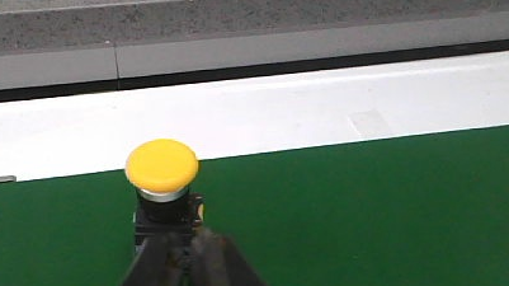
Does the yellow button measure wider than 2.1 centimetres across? yes
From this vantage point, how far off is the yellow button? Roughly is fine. about 32 centimetres
